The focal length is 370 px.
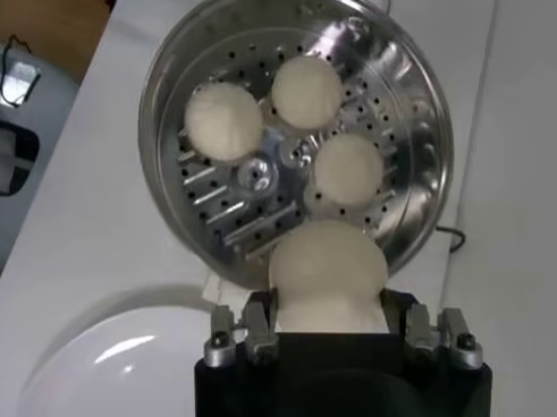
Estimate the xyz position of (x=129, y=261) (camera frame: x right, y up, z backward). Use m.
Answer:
(-0.191, -0.068, -0.500)

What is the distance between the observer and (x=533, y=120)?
0.528 meters

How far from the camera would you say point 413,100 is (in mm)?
399

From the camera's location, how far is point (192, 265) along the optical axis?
51.1cm

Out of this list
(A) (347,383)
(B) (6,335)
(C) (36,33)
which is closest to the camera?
(A) (347,383)

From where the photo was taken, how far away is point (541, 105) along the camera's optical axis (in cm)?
52.0

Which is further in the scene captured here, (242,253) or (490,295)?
(490,295)

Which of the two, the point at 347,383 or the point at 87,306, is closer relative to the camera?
the point at 347,383

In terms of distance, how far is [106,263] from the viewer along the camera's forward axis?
49.5 centimetres

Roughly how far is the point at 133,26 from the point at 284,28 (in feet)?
0.838

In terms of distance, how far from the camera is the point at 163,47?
321mm

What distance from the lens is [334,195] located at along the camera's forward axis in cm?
38.6

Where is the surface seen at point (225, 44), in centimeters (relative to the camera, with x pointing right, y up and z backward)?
(-5.5, 17.4, -40.0)

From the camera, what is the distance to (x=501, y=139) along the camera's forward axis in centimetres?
56.7

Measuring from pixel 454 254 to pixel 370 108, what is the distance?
0.999ft

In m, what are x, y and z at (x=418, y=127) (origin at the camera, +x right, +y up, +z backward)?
(0.157, 0.091, -0.403)

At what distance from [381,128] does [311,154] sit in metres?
0.094

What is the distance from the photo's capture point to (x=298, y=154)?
0.404 meters

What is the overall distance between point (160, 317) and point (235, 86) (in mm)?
293

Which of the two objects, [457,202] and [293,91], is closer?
[293,91]

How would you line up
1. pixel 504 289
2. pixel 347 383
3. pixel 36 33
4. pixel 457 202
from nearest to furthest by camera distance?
1. pixel 347 383
2. pixel 504 289
3. pixel 457 202
4. pixel 36 33

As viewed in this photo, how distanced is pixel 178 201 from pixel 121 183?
180 mm

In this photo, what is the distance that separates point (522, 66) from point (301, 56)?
407mm
